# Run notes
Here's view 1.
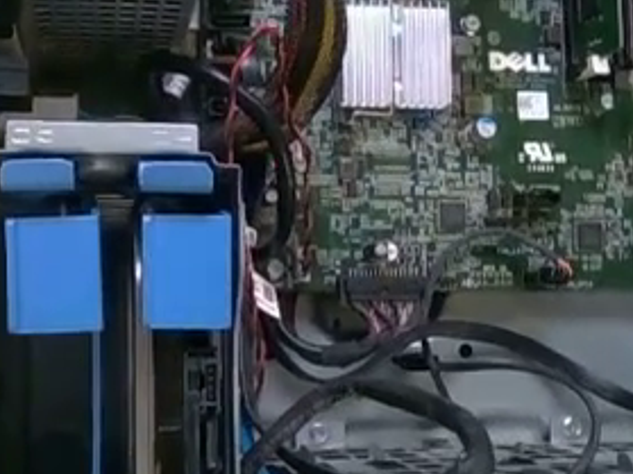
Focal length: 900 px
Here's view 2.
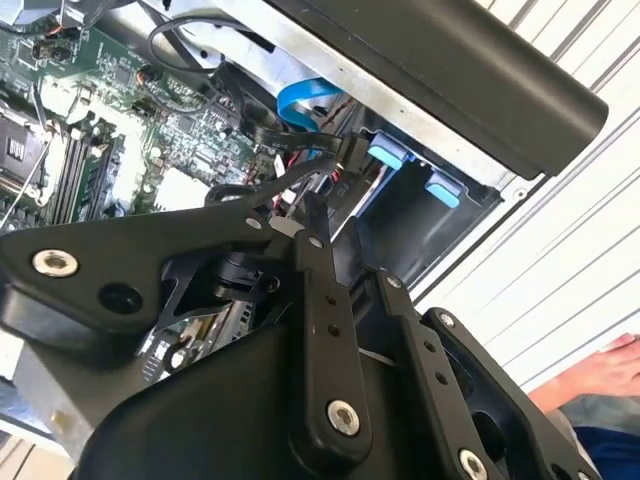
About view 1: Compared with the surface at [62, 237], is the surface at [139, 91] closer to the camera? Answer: No.
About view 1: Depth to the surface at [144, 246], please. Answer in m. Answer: 0.199
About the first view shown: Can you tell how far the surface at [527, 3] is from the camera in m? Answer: 0.379
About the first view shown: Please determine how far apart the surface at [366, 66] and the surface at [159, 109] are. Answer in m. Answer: 0.093
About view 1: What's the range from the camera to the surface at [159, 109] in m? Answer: 0.300
